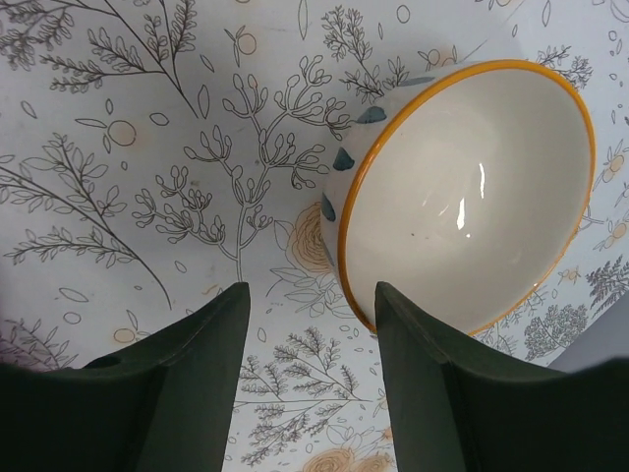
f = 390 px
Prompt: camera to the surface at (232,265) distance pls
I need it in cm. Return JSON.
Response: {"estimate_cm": 17.4}

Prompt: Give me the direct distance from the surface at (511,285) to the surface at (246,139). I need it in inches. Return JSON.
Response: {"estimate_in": 5.3}

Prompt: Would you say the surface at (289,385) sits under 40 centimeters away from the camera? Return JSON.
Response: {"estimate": true}

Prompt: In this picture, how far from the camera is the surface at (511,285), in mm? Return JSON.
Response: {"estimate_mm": 177}

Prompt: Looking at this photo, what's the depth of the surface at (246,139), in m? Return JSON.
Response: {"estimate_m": 0.152}

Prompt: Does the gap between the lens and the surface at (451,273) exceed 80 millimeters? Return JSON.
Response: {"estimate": true}

